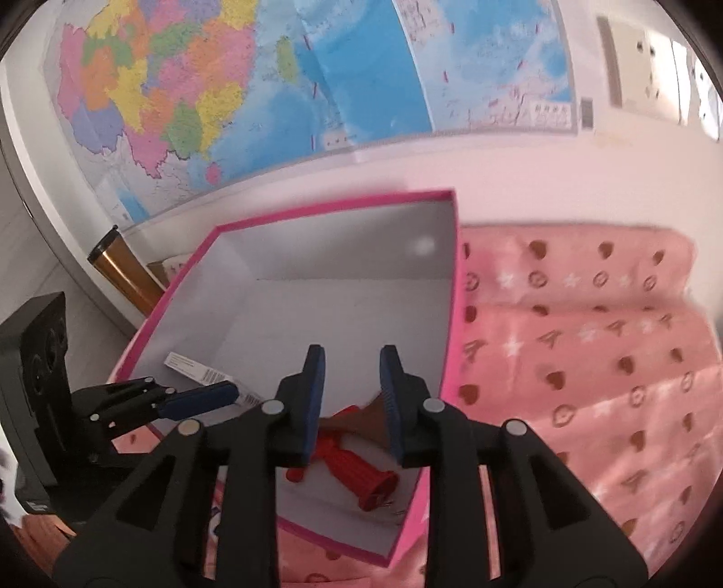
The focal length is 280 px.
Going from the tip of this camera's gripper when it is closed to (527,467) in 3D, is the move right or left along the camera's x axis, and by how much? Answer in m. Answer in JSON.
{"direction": "right", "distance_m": 0.043}

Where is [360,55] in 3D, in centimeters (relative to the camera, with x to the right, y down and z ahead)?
(0.8, -18.4, 16.8)

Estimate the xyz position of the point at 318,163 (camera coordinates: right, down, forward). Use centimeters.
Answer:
(-3.2, -12.2, 26.2)

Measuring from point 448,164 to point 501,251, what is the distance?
9.4 cm

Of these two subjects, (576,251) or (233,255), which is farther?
(233,255)

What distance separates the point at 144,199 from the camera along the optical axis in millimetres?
404

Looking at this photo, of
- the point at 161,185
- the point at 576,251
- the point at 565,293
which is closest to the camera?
the point at 576,251

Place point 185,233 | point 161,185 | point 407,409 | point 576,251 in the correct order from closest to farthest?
point 407,409 < point 576,251 < point 161,185 < point 185,233

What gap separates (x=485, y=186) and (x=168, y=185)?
0.44 m

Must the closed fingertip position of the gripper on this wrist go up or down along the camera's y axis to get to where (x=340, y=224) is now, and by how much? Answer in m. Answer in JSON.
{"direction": "up", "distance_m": 0.094}

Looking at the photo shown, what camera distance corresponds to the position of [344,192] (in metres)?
0.28

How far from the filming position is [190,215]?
0.39 m

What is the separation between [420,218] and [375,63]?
0.14m

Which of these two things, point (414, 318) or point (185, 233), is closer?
point (414, 318)

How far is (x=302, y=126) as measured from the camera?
0.773 feet

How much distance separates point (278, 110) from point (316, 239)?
0.469ft

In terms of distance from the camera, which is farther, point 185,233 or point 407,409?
point 185,233

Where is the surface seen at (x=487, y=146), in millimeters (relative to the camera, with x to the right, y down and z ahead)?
(116, -117, 195)

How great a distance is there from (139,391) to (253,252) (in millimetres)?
232

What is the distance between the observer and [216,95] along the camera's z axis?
8.84 inches

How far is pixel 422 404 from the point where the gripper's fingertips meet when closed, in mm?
55

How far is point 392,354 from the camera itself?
10.9 centimetres

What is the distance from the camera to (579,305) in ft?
0.69

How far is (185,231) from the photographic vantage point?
1.415ft

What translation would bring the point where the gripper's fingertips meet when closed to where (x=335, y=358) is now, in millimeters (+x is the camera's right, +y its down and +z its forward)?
(-16, 35, 133)

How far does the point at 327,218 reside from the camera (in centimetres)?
26.4

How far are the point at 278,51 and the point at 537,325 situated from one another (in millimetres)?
343
